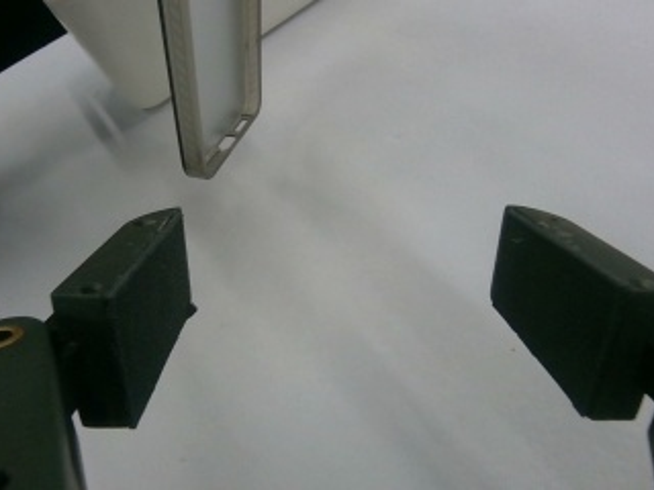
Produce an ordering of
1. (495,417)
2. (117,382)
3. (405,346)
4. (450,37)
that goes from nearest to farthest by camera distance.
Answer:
(117,382)
(495,417)
(405,346)
(450,37)

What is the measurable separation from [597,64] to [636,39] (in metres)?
0.028

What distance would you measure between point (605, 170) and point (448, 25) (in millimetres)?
160

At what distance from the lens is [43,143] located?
13.93 inches

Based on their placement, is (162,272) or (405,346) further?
(405,346)

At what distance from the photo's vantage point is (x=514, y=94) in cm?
25.9

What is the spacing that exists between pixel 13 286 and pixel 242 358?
17.2cm

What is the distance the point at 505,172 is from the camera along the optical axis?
0.228 m

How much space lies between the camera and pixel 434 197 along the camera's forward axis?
23.0 centimetres

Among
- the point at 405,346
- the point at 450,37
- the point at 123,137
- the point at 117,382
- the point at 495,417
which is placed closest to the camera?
the point at 117,382

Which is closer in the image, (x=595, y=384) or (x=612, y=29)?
(x=595, y=384)

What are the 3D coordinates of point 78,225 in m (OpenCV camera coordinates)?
(-0.164, -0.013, 0.286)

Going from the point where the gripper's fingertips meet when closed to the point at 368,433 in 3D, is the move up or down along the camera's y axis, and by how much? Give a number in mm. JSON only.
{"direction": "down", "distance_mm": 67}

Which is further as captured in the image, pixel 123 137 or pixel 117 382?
pixel 123 137

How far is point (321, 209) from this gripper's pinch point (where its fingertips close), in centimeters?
13.4

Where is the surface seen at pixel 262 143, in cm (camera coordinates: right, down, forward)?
(-4.2, -6.6, 28.7)

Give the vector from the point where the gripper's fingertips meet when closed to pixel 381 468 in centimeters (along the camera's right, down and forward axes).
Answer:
(1.5, 7.6, 5.2)

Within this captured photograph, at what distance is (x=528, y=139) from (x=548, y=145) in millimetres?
11

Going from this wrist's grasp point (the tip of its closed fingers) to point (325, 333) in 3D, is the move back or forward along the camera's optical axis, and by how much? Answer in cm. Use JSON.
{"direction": "forward", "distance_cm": 8.8}

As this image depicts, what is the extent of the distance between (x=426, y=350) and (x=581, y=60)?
0.200 meters

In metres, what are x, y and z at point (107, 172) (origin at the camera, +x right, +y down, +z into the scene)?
(-0.157, -0.052, 0.311)

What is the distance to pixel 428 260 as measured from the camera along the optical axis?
0.210 meters

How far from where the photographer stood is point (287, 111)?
301mm

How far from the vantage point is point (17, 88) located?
0.422 meters

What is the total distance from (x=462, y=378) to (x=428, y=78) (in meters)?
0.193

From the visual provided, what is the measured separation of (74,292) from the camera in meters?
0.068

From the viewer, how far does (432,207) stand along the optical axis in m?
0.227
